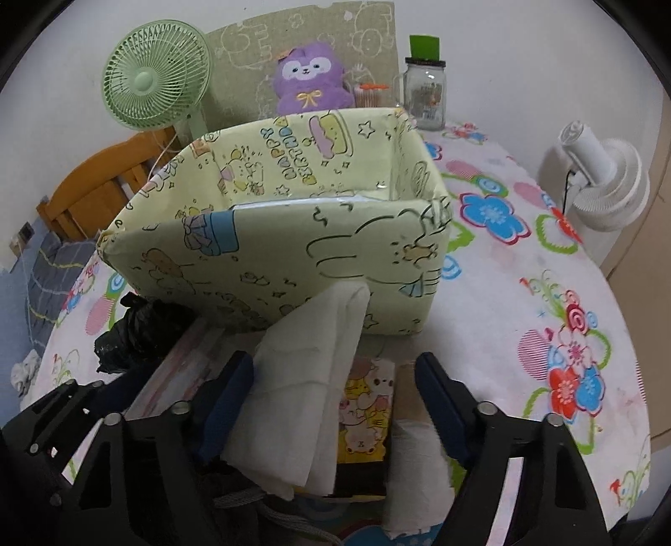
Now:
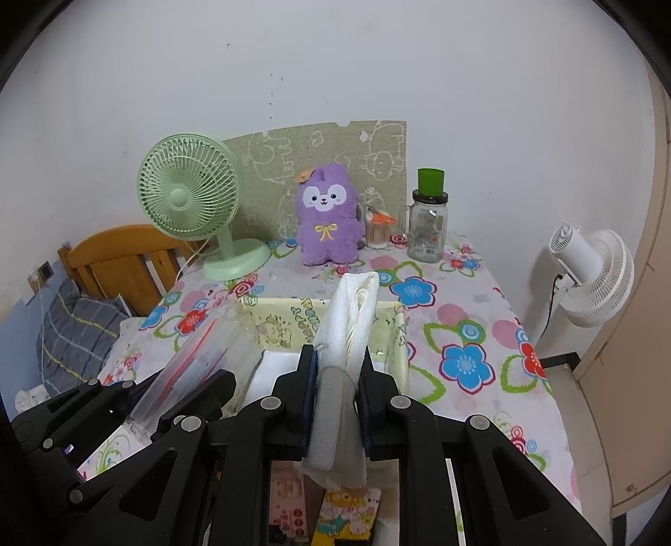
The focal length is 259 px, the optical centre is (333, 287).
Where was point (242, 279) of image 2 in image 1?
hidden
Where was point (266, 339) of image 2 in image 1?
[234, 188]
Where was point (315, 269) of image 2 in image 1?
hidden
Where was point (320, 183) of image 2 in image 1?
[301, 58]
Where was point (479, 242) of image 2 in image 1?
[482, 128]
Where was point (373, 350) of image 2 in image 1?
[373, 184]
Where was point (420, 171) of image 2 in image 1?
[412, 37]
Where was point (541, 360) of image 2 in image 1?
hidden
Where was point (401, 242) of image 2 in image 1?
hidden
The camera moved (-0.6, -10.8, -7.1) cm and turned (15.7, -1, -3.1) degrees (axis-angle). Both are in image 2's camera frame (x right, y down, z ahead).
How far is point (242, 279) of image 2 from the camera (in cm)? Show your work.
Match in image 1: hidden, so can't triangulate
Estimated depth ≈ 53.6 cm
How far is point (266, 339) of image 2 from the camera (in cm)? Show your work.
Match in image 1: (234, 188)
Lens distortion: too large to triangulate
Estimated depth ≈ 33.4 cm
